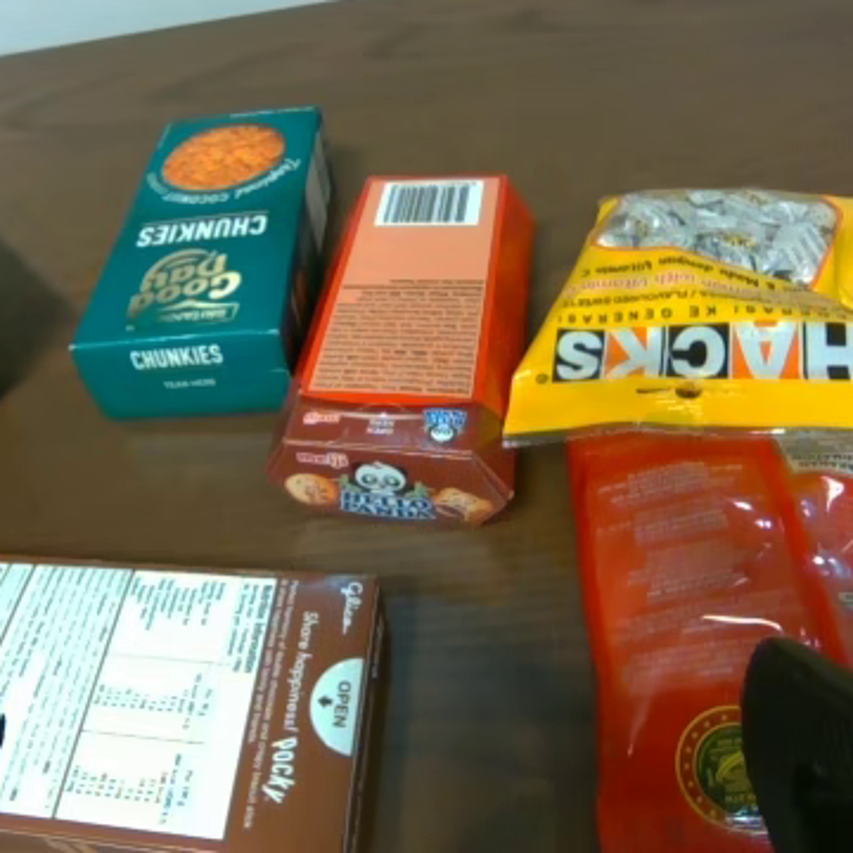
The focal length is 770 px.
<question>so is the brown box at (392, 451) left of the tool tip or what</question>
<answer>Nope.</answer>
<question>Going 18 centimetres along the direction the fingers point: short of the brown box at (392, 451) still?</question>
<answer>Nope.</answer>
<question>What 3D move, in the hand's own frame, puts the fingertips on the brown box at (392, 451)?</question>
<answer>Right by 1.0 centimetres; down by 3.3 centimetres; forward by 13.6 centimetres.</answer>
